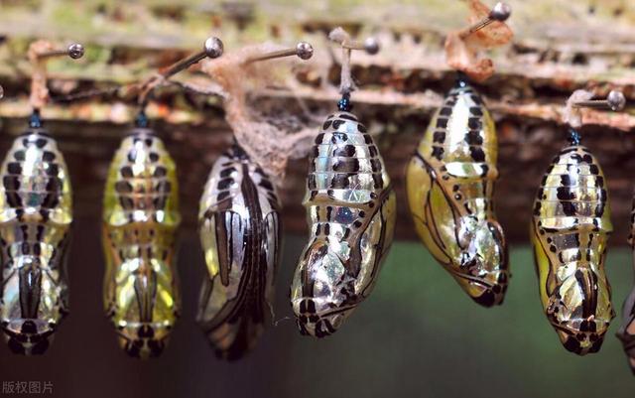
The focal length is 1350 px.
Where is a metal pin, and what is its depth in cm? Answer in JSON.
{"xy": [297, 51], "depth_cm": 14.1}
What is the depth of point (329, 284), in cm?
13.7
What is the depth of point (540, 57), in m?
0.16
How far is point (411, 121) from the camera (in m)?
0.16
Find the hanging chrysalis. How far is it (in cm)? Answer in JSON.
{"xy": [145, 230], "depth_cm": 15.0}
